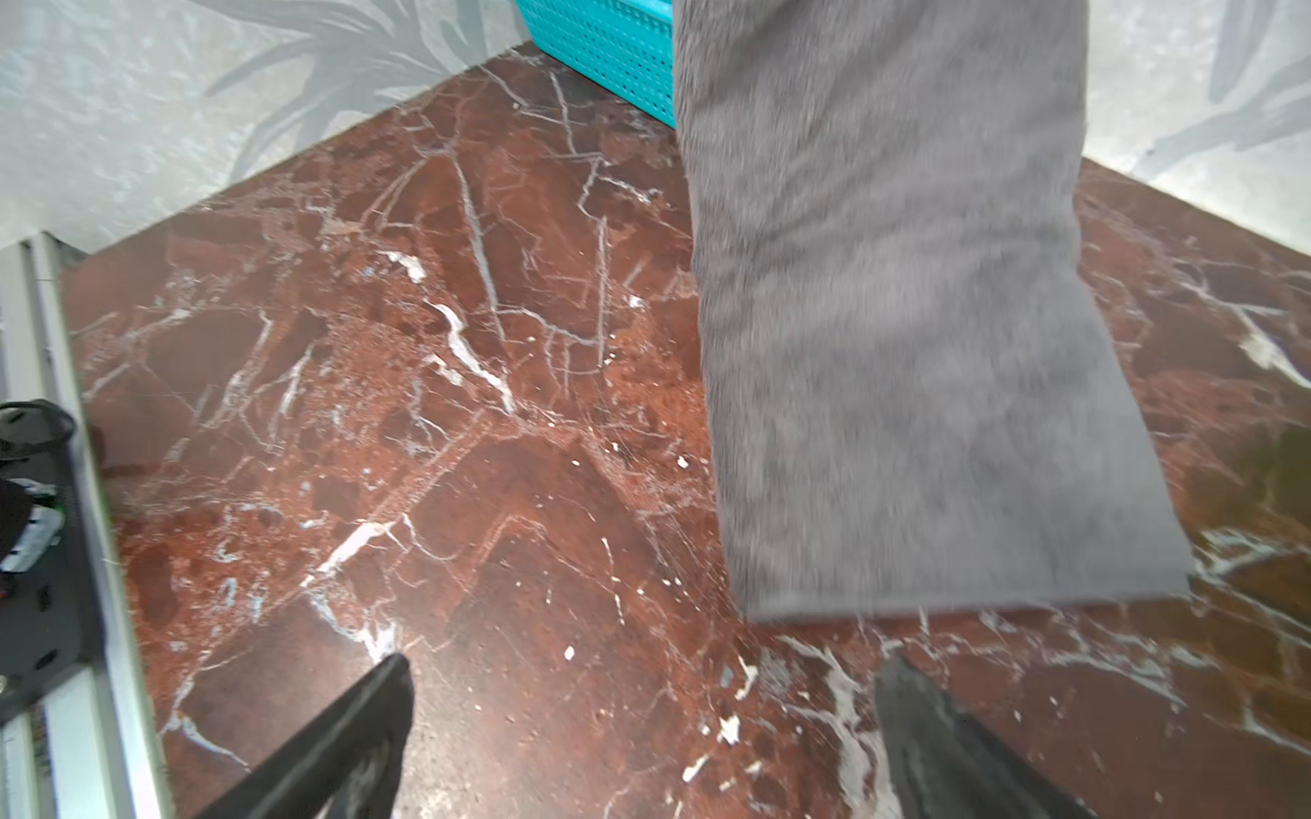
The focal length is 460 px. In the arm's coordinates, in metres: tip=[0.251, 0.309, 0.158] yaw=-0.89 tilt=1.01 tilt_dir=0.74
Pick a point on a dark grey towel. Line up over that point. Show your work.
Dark grey towel: pixel (939, 470)
Spot straight below the gripper: (660, 695)
Error right in the picture ≈ 0.153 m
Error up in the picture ≈ 0.096 m
Picture right, in the arm's axes = (cos(yaw), sin(yaw)) = (cos(-0.89), sin(-0.89)) = (0.629, -0.777)
Picture up, in the arm's axes = (-sin(yaw), cos(yaw)) = (0.777, 0.629)
Move = error right × picture right + error up × picture up = 0.153 × (0.629, -0.777) + 0.096 × (0.777, 0.629) = (0.171, -0.058) m
New position = tip + move = (0.251, 0.309) + (0.171, -0.058) = (0.422, 0.251) m
Distance to move = √(0.171² + (-0.058)²) = 0.181 m
Lined up to begin with (within 0.02 m)? 0.181 ≥ 0.02, so no
